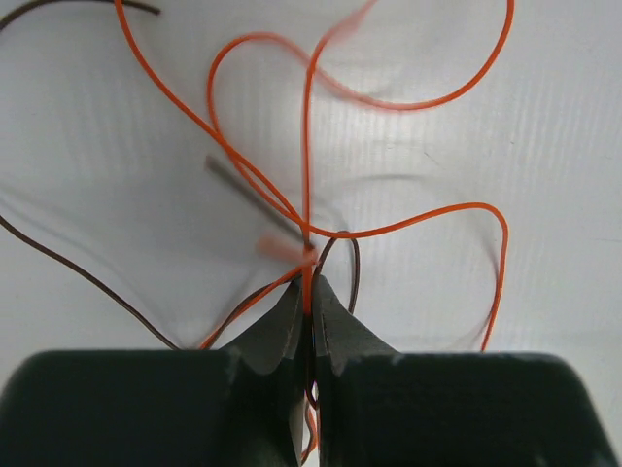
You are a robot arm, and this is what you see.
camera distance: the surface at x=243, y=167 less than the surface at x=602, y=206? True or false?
true
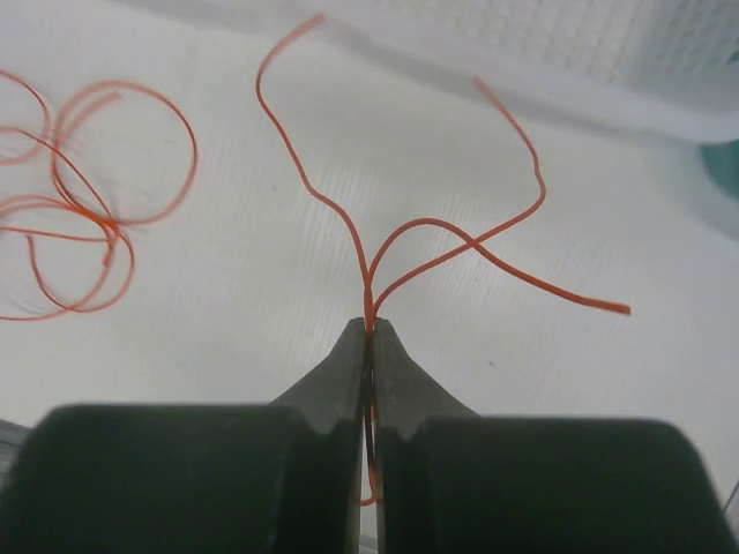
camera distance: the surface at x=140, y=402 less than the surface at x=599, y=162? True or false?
false
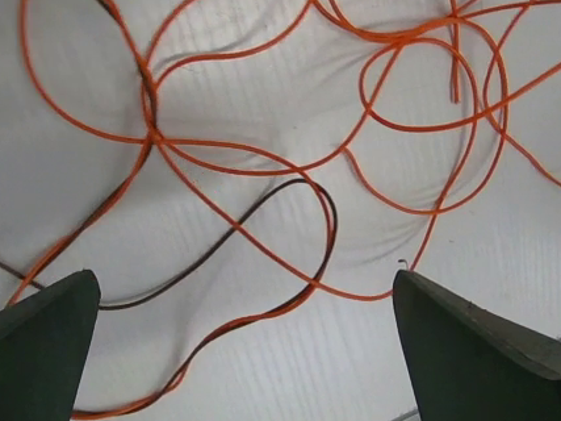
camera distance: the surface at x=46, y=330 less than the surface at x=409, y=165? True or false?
true
